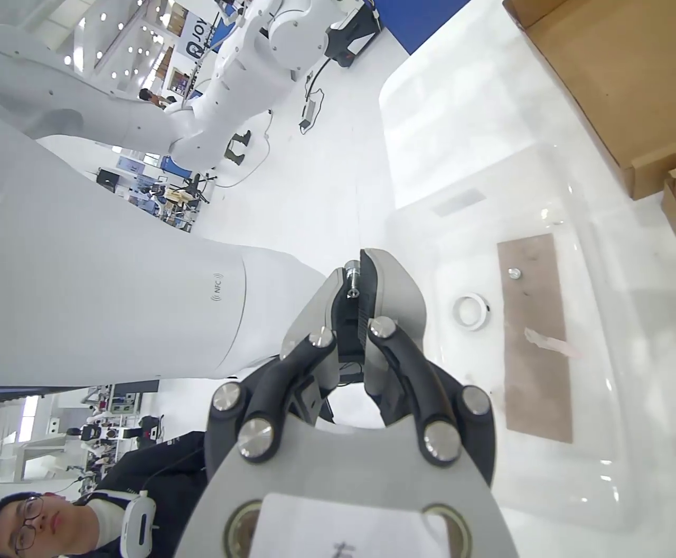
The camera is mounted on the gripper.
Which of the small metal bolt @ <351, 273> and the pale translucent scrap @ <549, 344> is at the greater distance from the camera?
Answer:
the pale translucent scrap
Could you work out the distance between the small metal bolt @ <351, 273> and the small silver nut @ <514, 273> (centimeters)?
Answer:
26cm
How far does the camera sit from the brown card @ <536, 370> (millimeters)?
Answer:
264mm
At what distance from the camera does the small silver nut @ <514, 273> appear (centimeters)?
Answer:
30cm
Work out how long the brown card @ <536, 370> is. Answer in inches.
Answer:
9in
